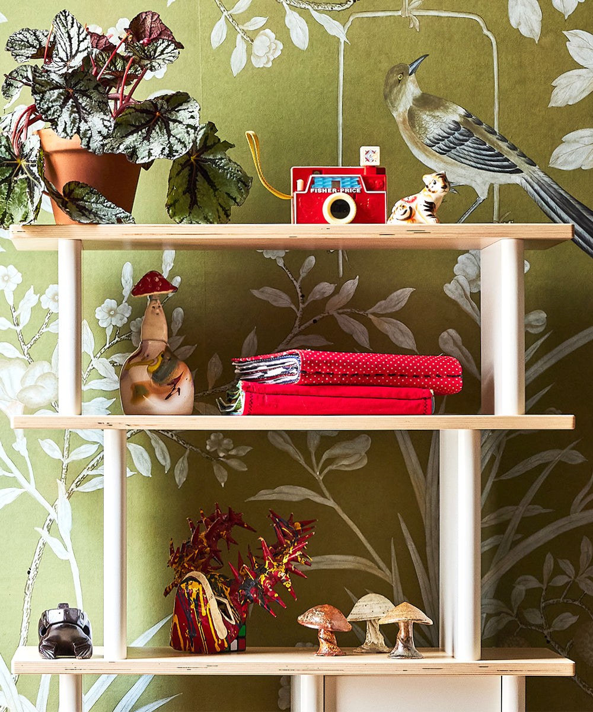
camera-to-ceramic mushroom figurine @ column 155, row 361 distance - 5 ft
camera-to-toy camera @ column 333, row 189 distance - 5 ft
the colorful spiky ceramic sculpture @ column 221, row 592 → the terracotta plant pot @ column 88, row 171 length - 2 ft
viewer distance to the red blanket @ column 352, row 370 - 5 ft
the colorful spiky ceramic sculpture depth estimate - 5 ft
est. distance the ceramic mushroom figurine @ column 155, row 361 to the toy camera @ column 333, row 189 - 1 ft
